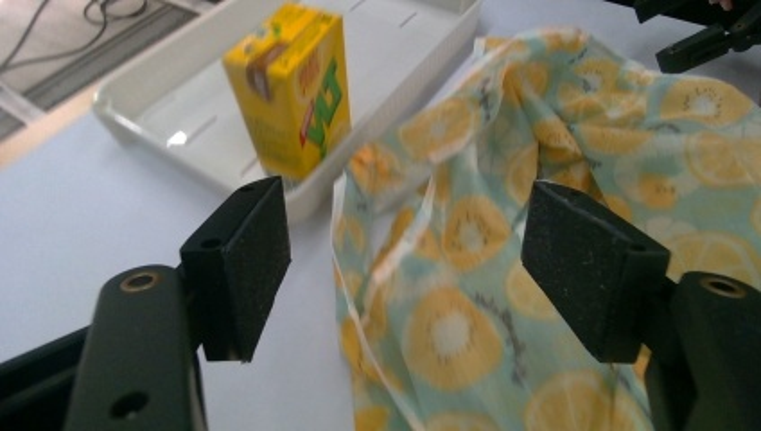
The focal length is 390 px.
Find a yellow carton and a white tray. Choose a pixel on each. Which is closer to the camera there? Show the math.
Yellow carton: pixel (286, 63), depth ≈ 20.0 cm
White tray: pixel (166, 106), depth ≈ 34.5 cm
Comparison: 20.0 < 34.5
Closer to the camera: yellow carton
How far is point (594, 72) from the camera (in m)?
0.276
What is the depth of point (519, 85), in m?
0.250
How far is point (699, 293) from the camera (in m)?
0.065
